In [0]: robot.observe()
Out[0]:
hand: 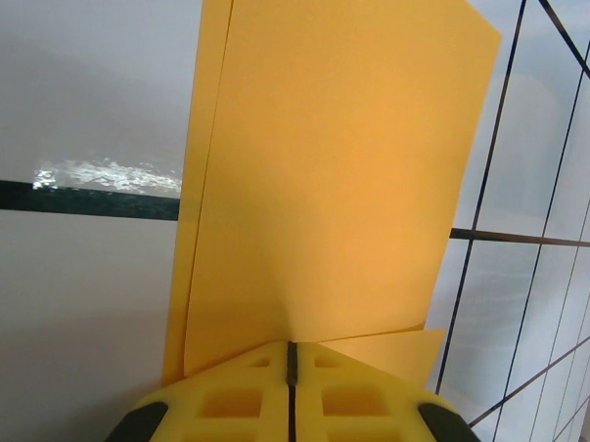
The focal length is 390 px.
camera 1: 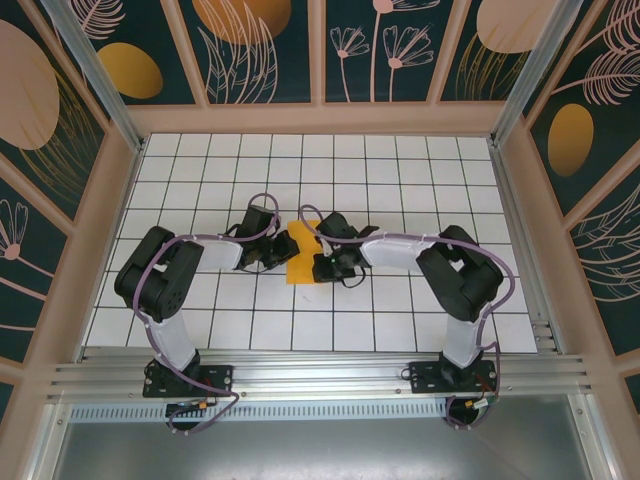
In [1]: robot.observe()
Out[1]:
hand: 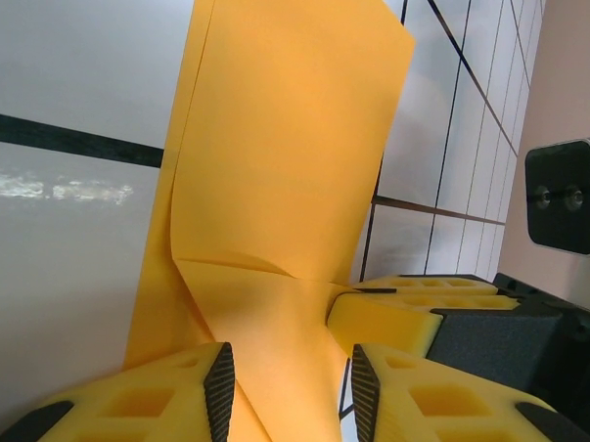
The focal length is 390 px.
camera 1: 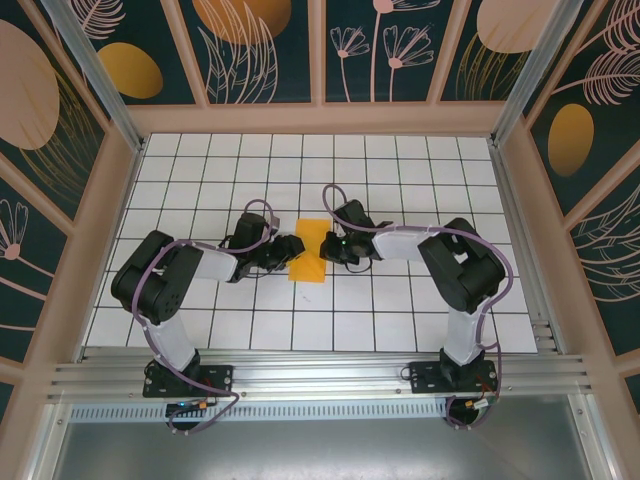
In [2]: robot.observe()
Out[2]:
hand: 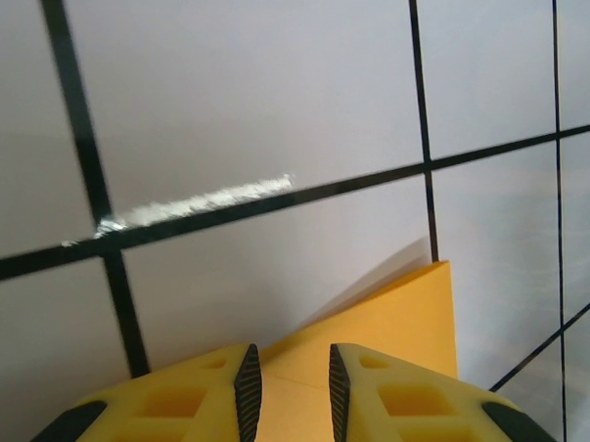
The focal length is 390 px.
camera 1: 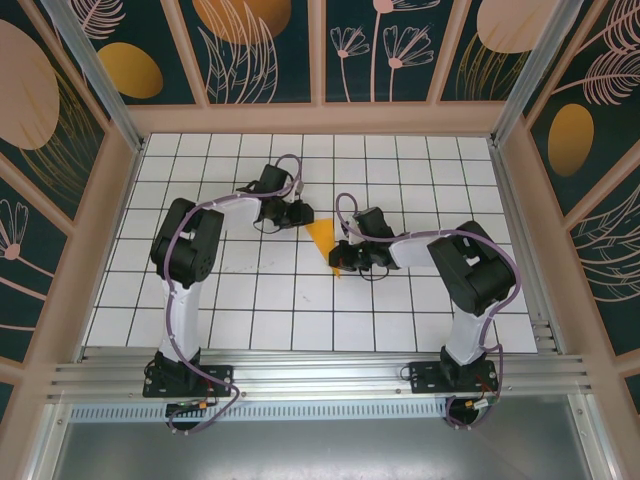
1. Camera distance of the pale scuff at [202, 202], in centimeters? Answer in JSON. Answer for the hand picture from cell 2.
{"answer_cm": 8.5}
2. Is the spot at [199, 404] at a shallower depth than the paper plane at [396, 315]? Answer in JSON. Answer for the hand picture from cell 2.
{"answer": true}
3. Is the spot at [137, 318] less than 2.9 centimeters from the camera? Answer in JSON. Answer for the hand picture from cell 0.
{"answer": false}
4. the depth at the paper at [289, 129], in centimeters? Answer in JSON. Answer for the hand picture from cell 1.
{"answer_cm": 11.2}
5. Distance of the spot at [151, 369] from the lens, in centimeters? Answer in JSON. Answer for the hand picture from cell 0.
{"answer_cm": 7.1}
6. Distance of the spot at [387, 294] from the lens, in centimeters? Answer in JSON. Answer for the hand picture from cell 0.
{"answer_cm": 12.2}
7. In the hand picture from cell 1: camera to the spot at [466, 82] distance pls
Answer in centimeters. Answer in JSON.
{"answer_cm": 26.7}
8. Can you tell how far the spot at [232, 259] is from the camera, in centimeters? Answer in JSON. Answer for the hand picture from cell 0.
{"answer_cm": 7.8}
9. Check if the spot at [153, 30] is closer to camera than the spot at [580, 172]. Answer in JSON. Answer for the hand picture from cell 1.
{"answer": true}
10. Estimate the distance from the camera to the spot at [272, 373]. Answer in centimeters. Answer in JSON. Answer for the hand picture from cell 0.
{"answer_cm": 7.4}
